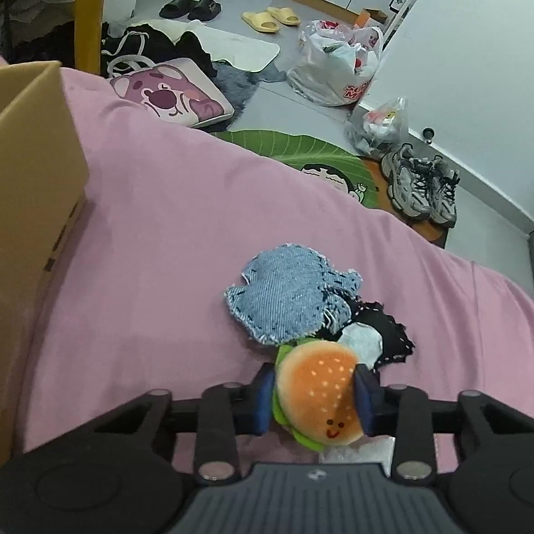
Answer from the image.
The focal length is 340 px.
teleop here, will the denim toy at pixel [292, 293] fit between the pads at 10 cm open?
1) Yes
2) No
1)
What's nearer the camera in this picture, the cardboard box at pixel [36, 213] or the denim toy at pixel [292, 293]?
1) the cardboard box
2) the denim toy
1)
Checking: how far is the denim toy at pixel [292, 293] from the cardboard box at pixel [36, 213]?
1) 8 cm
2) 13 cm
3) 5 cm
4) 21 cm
2)
